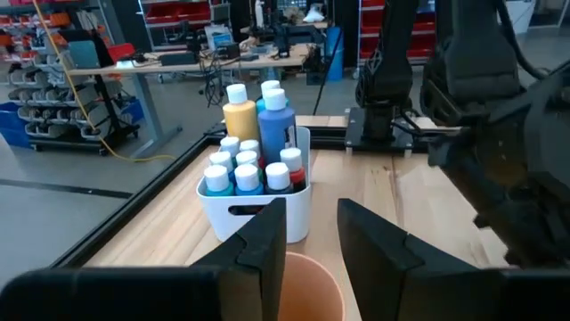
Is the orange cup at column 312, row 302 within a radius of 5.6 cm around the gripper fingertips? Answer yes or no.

No

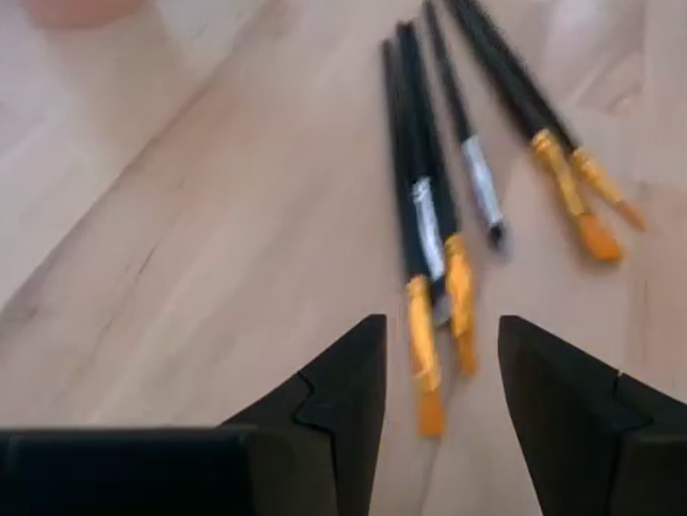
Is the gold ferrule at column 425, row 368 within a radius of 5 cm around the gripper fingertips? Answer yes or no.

Yes

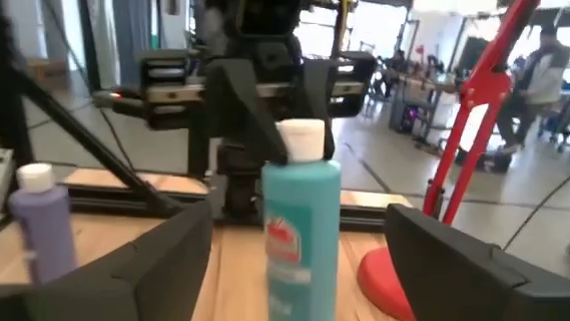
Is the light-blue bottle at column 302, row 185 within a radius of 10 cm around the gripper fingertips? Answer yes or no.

Yes

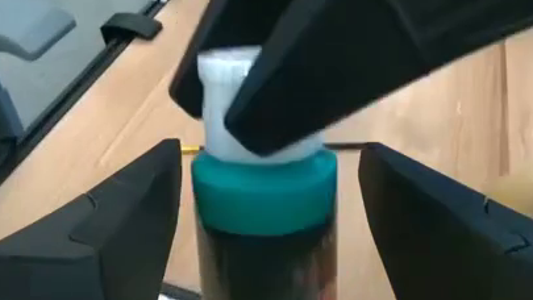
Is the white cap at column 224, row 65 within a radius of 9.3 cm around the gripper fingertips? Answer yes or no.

Yes

